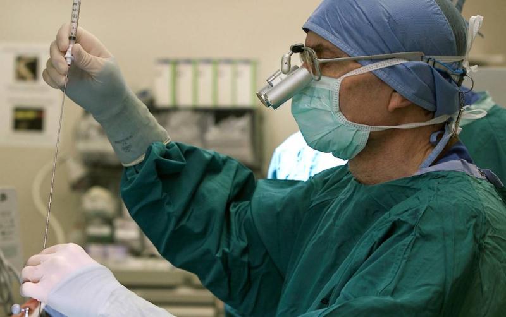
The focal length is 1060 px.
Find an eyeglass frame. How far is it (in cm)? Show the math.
Pixel: (405, 55)
Edge pixels: (283, 56), (464, 70)
Size in pixels = √((464 - 283)² + (70 - 56)²) = 182 px
True size ≈ 22.8 cm
Depth = focal length · true size / size in pixels = 1060 · 22.8 / 182 = 132.8 cm
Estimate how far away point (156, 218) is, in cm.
148.6
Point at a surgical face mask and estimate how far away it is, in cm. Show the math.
Pixel: (332, 119)
Edge pixels: (294, 117), (450, 115)
Size in pixels = √((450 - 294)² + (117 - 115)²) = 156 px
True size ≈ 20.1 cm
Depth = focal length · true size / size in pixels = 1060 · 20.1 / 156 = 136.6 cm
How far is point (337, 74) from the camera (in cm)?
135.3
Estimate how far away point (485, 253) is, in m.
1.20
